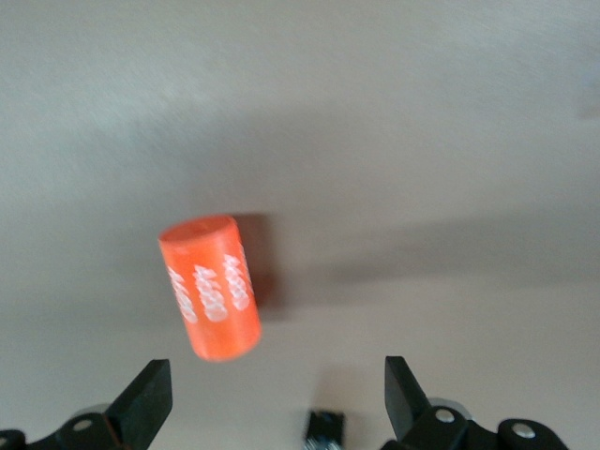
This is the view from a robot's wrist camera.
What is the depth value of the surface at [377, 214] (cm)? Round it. 22
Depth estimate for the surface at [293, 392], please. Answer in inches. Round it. 11
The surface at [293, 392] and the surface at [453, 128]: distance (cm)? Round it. 22
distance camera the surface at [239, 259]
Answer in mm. 218
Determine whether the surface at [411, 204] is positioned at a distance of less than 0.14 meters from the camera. No
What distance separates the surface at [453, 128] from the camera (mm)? 194
